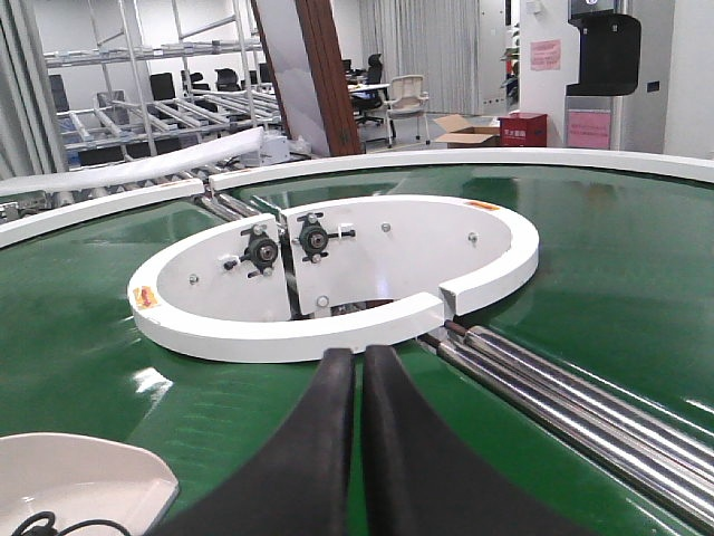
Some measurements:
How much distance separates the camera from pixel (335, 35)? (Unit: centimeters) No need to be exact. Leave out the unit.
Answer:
204
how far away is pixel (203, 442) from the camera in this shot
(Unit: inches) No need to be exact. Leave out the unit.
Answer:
20
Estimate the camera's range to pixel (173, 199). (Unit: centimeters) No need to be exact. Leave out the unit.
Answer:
151
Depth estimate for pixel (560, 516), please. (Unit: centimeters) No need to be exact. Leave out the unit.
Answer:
6
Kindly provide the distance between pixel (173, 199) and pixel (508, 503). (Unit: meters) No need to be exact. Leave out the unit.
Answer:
1.55
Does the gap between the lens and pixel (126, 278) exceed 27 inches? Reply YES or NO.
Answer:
YES
